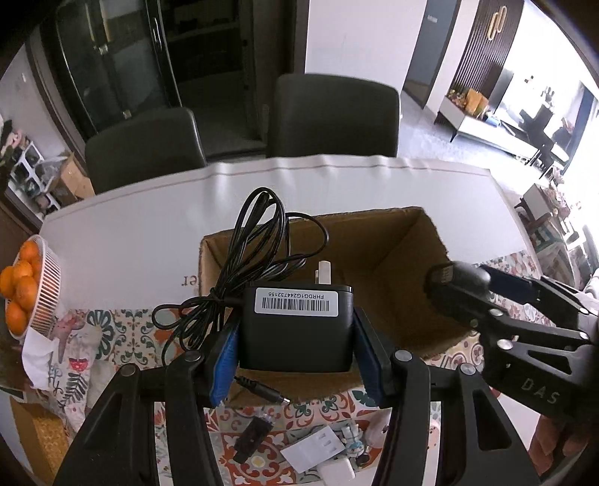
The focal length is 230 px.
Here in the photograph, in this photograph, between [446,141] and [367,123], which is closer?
[367,123]

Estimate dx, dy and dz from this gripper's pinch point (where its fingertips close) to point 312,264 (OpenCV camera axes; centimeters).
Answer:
(2.0, -2.2, 16.4)

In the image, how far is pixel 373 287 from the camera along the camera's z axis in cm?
33.6

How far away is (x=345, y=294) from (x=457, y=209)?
494 mm

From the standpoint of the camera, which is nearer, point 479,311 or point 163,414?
point 479,311

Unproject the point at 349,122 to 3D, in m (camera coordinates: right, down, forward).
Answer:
(0.146, -0.372, 0.560)

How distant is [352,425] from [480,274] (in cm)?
26.0

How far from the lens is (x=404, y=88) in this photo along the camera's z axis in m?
2.421

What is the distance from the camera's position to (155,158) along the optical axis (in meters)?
0.442

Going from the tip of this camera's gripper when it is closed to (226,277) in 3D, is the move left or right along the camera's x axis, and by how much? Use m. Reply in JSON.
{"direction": "left", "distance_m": 0.036}

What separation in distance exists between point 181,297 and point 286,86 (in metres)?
0.552

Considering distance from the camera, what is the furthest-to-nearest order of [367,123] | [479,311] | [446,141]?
[446,141] > [367,123] > [479,311]

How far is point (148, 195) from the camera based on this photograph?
0.416m

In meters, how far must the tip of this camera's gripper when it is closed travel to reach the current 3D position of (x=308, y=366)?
0.041

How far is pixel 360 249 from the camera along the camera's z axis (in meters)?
0.286

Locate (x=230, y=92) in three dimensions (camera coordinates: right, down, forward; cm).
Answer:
(-71.9, -175.5, 197.7)

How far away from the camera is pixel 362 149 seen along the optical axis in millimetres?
614

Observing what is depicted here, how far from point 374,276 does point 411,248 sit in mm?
95

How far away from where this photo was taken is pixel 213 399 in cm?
6.1

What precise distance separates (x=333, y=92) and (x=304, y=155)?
0.683ft

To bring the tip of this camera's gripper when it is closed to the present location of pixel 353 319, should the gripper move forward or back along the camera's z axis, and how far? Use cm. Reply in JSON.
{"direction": "back", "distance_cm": 2.5}

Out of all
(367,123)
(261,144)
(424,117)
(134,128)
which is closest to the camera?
(134,128)

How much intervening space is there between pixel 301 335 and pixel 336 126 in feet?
2.048

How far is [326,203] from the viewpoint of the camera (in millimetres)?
417

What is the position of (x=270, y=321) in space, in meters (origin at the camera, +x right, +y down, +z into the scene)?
(-0.012, 0.030, 0.097)

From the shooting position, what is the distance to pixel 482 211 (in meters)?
0.441

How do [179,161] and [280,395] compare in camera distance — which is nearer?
[280,395]
